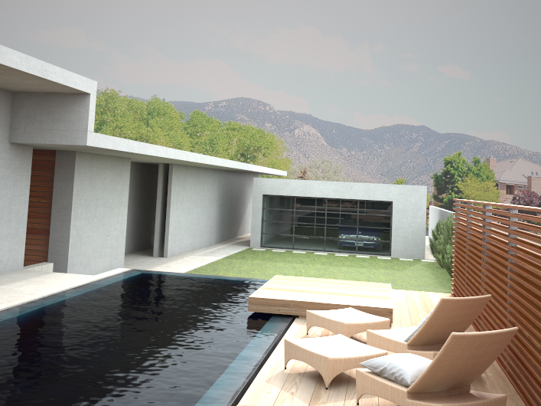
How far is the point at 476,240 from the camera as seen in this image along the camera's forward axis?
9.59 m

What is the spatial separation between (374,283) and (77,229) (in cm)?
695

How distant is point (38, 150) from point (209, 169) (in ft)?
37.6

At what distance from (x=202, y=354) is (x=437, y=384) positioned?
281cm

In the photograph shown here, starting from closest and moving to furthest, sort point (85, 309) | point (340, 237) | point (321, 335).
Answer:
point (321, 335), point (85, 309), point (340, 237)

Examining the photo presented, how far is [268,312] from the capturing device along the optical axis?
9.72 metres

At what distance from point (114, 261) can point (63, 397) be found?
11806mm

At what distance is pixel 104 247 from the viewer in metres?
16.7

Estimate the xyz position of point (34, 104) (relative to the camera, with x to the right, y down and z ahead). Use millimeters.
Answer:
(-4242, -1754, 11928)

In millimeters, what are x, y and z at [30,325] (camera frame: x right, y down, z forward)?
(-2893, 1465, 8312)

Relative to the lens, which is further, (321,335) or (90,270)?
(90,270)

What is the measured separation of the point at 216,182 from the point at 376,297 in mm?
17823

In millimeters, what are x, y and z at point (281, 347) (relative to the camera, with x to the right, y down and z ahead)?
(127, 1618, 7913)

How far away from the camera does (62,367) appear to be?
6.66 metres

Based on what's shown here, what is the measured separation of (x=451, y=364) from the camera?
17.4ft

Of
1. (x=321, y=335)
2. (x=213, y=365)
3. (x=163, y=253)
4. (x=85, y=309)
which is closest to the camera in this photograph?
(x=213, y=365)

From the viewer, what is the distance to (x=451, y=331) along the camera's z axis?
721 cm

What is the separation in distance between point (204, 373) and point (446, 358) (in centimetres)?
250

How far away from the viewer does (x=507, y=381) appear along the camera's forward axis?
7020 millimetres

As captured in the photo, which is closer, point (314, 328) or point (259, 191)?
point (314, 328)

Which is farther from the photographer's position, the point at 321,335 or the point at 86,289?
the point at 86,289

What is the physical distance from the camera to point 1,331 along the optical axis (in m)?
7.97

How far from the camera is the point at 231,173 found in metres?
30.1
